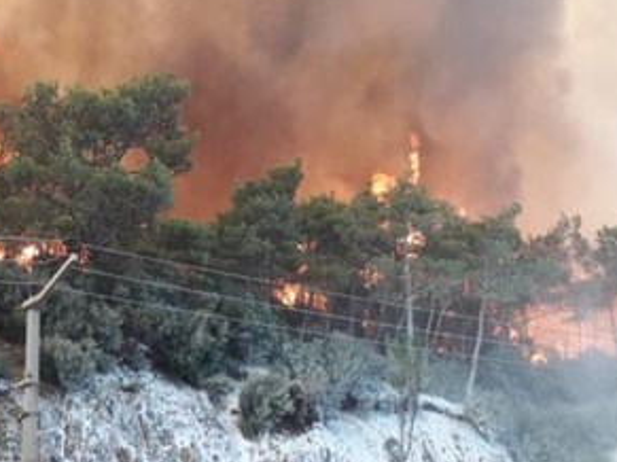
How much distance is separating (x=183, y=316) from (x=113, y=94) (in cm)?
1064

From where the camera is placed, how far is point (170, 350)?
41.4m

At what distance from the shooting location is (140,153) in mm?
46403

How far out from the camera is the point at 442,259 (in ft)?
174

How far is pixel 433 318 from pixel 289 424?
19.1m

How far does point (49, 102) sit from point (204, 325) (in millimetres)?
12285

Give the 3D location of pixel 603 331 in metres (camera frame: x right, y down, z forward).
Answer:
(18.69, 6.53, 67.64)

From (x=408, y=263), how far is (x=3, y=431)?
2529cm

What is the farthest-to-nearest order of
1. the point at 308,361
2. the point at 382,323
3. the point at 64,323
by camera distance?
the point at 382,323, the point at 308,361, the point at 64,323

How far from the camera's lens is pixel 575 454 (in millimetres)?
52005

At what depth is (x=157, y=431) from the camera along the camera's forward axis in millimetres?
36945

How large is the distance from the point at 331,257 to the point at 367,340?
575cm

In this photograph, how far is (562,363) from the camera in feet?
210

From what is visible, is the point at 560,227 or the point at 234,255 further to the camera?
the point at 560,227

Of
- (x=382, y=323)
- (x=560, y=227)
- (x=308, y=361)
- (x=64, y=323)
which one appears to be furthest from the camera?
(x=560, y=227)

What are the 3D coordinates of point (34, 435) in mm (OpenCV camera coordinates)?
(-5937, 4466, 21159)

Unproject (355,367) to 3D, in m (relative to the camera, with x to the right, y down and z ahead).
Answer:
(2.04, 6.13, 45.46)

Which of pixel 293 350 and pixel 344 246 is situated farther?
pixel 344 246

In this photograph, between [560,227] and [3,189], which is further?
[560,227]

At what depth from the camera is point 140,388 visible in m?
38.4

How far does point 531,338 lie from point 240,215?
2228 cm

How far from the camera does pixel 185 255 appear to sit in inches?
1837

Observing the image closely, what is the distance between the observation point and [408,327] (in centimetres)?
5182
